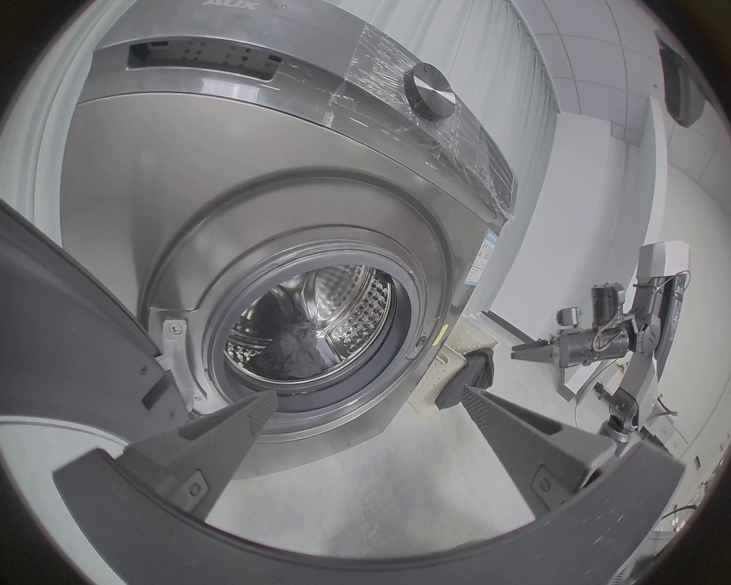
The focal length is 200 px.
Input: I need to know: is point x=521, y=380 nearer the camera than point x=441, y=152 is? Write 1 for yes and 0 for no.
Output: 0
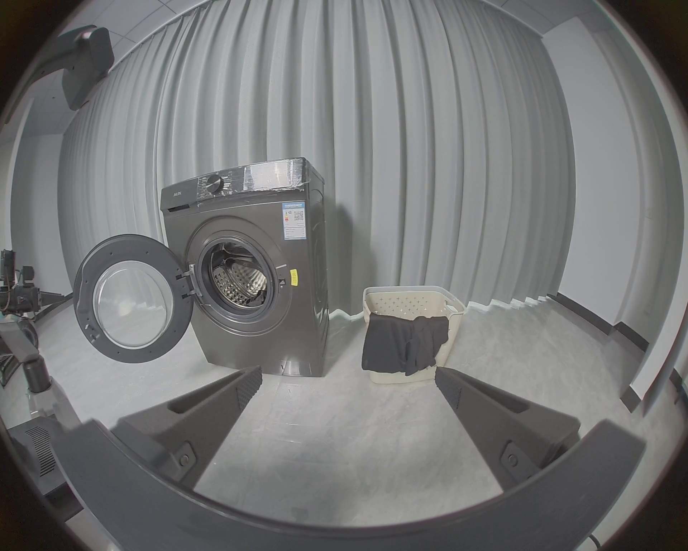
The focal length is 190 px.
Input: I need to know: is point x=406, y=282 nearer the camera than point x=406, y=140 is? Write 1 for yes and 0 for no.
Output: 0
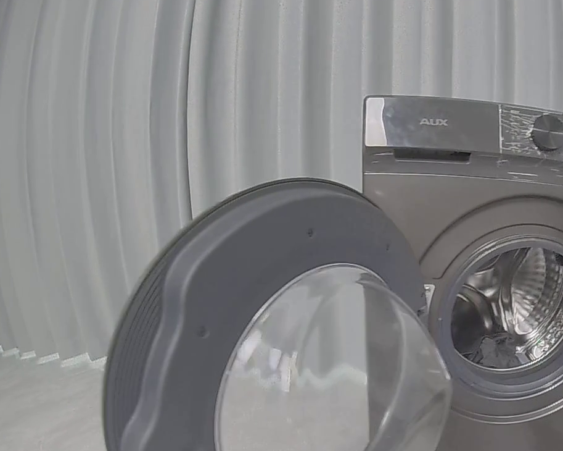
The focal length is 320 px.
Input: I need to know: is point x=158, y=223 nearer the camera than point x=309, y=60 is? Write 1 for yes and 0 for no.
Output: 0
